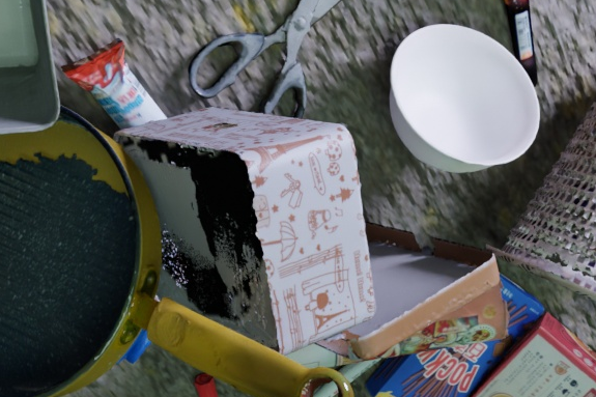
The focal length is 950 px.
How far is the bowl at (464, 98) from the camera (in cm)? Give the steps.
Endpoints: (389, 100), (538, 100)
Physical span ≈ 11.1 cm
Apparent span = 538 − 389 = 149 px
Distance from the camera = focal length × physical span ÷ apparent span = 950 × 11.1 ÷ 149 = 70.8 cm
